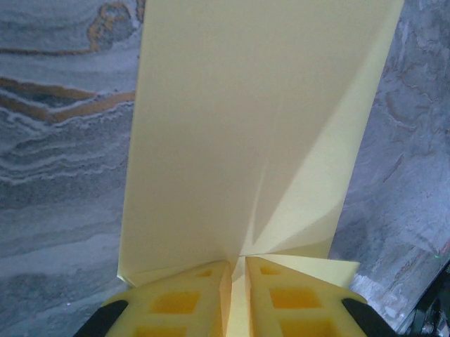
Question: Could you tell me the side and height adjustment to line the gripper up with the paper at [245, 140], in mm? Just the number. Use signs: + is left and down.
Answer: [-4, -45]

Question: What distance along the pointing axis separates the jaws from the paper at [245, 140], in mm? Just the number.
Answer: 8

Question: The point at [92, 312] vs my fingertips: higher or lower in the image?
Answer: lower

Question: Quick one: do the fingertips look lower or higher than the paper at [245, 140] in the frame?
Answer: lower

